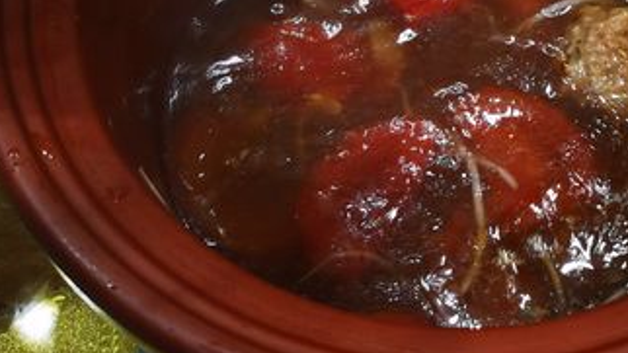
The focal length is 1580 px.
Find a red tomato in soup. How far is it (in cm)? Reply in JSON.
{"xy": [365, 194], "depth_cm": 42.3}
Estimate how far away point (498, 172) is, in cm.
42.6
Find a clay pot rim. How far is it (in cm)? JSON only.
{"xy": [550, 350], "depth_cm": 35.0}
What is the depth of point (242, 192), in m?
0.43
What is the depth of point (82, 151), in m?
0.37
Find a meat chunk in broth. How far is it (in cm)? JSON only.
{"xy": [625, 63], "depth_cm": 44.9}
